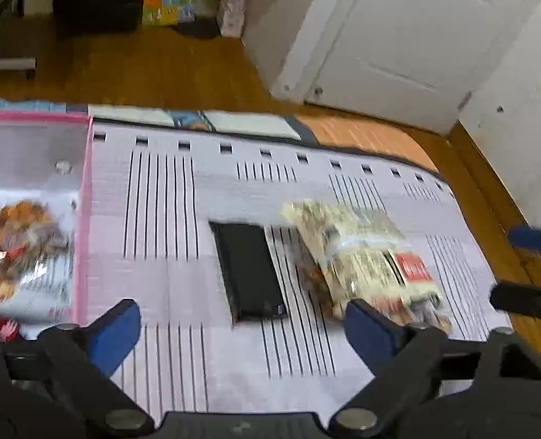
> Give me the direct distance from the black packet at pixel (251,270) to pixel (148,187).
148 mm
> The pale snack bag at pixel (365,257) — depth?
363 mm
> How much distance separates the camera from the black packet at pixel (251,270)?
381 mm
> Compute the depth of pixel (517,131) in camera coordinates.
1419 mm
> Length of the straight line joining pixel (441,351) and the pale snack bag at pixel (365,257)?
282 mm
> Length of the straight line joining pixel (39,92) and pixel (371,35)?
1120 mm
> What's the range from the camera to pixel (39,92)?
1007 mm
